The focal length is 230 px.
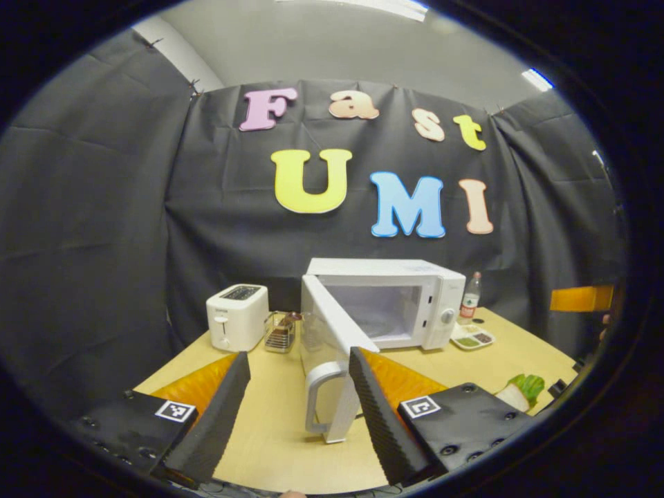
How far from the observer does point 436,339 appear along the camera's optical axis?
556 millimetres

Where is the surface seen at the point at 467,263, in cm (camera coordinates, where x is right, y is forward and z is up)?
(68.4, 95.7, -7.5)

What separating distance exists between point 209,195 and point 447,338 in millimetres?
1104

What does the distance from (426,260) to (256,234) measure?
767 millimetres

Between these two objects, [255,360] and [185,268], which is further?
[185,268]

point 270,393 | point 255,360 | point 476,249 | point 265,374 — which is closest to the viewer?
point 270,393

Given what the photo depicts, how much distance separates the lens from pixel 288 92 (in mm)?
903

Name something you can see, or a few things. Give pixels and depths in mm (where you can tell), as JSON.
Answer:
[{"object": "white toaster", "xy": [237, 317], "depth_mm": 518}, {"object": "white microwave", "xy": [439, 304], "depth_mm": 538}, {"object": "door handle", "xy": [310, 401]}, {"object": "wire rack", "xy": [281, 332]}]

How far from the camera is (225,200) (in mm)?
854

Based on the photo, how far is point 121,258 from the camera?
20.78 inches

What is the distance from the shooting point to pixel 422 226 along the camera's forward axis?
0.951 metres

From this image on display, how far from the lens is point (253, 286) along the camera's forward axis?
0.692m

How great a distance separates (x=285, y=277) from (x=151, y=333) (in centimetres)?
66.7

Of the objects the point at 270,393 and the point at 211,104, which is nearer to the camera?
the point at 270,393

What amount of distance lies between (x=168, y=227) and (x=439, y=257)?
50.52 inches

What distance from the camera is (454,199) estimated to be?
0.963 meters

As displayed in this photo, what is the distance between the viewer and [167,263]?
0.824 meters

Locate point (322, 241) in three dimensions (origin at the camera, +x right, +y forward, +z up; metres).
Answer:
(-0.038, 0.908, 0.034)
